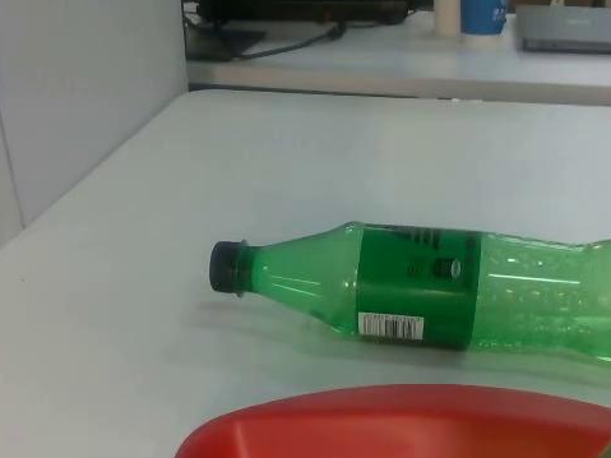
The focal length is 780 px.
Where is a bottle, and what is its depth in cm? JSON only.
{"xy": [426, 286], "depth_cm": 38.4}
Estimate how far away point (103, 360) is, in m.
0.41
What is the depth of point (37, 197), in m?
0.57
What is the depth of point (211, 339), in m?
0.43
